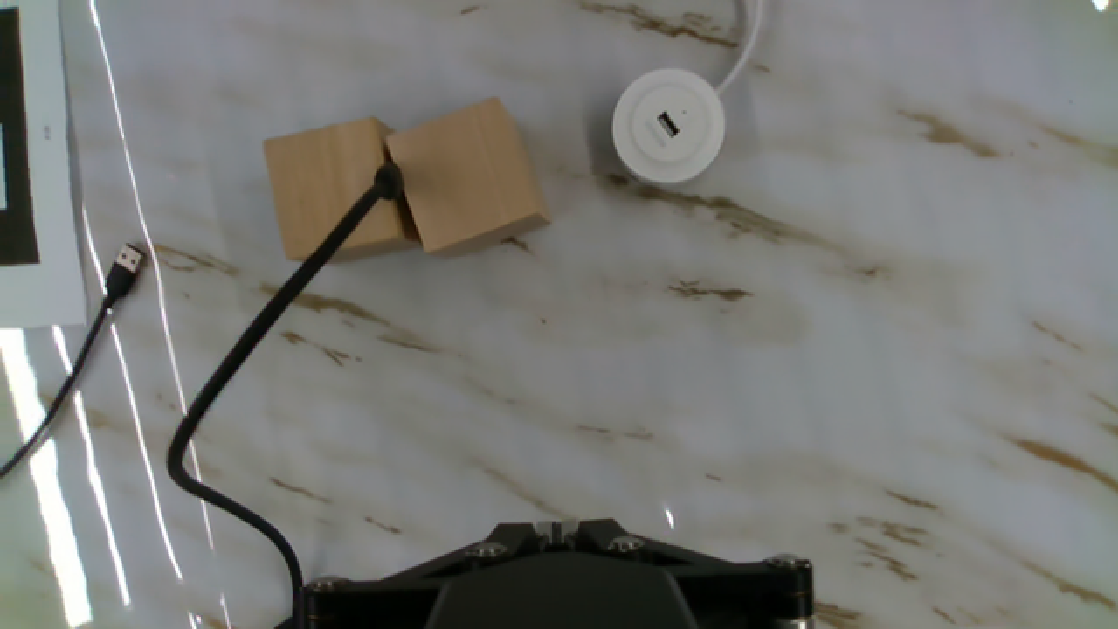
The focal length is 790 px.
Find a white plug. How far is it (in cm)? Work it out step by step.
Position in the image: (669, 116)
Endpoints: (669, 69), (669, 184)
Size in the image = 184 - 69 = 115 px
Actual size ≈ 6.0 cm
Depth = focal length × actual size / size in the image = 790 × 6.0 / 115 = 41.2 cm
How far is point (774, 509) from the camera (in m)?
0.439
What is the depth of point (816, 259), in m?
0.432
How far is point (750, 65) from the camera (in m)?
0.431
